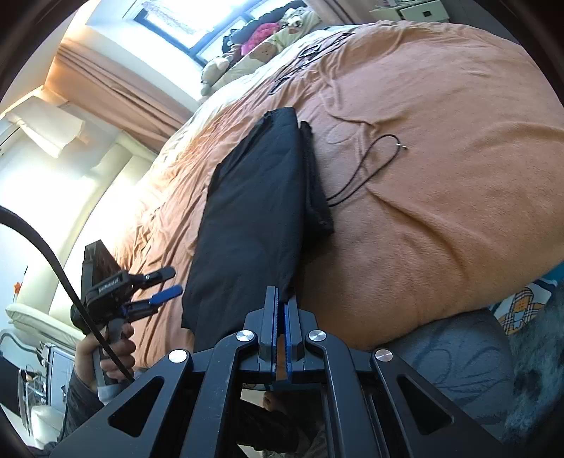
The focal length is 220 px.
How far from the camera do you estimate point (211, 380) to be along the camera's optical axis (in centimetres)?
5.5

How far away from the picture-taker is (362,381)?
0.065 m

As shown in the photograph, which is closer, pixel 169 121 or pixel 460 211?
pixel 460 211

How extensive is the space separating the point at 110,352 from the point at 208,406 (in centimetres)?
16.9

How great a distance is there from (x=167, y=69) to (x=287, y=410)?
1988mm

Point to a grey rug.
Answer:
(458, 359)

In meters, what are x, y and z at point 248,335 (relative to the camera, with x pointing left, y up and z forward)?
(0.012, -0.038, 0.081)

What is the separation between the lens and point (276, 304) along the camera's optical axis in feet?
0.350

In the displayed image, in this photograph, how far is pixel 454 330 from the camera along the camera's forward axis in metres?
0.102

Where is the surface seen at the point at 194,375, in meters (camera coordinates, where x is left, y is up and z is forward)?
(0.030, -0.048, 0.064)

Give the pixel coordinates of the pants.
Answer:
(254, 211)

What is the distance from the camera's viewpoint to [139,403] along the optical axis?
0.045 metres

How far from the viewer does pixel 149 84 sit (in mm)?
1165

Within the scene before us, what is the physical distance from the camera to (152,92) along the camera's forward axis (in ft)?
3.939

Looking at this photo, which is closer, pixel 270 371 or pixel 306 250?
pixel 270 371

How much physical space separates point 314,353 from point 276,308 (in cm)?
3.2

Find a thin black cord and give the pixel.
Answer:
(379, 169)

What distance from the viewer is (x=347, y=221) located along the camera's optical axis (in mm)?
188

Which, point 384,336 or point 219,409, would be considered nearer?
point 219,409
